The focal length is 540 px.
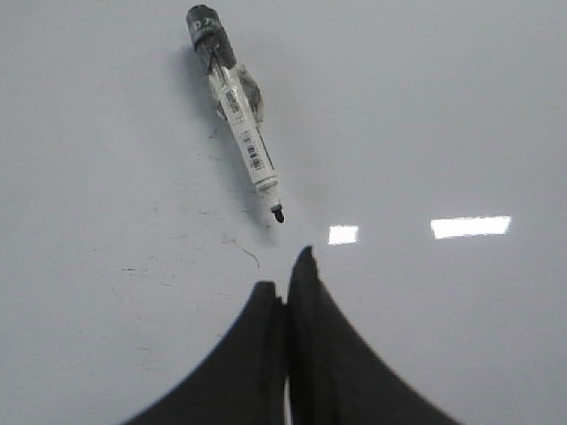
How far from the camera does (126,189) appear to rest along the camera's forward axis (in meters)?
0.338

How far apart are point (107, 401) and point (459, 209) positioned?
0.238 meters

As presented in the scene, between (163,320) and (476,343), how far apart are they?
0.186m

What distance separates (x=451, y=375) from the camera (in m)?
0.320

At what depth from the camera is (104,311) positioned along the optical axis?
0.329 m

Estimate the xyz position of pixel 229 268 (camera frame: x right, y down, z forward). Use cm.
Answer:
(-3.3, 3.4, 33.0)

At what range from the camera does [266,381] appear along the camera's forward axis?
0.080 meters

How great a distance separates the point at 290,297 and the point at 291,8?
0.905 feet

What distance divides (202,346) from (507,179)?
0.211 m

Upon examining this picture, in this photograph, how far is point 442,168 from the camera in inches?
13.16

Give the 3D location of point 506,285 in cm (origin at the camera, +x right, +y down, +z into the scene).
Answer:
(13.4, 4.4, 32.6)

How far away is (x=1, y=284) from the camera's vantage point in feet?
1.092

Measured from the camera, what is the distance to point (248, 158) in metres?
0.320

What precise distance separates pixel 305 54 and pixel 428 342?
0.194 metres

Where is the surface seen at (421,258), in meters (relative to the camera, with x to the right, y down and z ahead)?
(0.084, 0.028, 0.328)

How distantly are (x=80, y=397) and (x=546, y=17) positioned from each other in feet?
1.221

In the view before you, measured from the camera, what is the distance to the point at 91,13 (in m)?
0.354

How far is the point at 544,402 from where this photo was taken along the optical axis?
318mm
